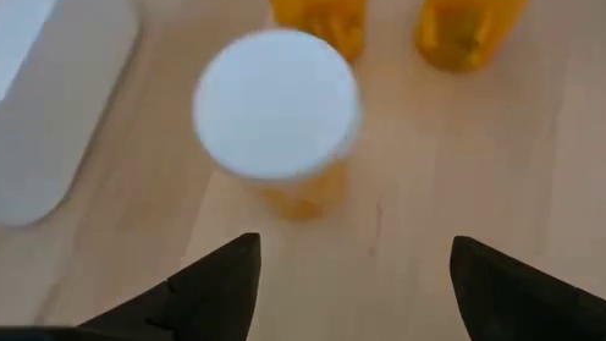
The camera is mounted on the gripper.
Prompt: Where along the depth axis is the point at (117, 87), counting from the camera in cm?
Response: 19.6

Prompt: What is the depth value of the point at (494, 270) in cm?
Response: 7.9

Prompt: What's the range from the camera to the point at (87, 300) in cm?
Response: 16.4

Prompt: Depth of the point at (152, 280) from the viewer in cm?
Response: 16.4

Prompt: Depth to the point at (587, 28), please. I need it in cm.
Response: 18.1

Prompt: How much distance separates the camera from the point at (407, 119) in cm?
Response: 17.6

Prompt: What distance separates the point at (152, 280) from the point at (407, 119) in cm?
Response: 12.9

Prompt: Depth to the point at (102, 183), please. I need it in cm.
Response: 18.0

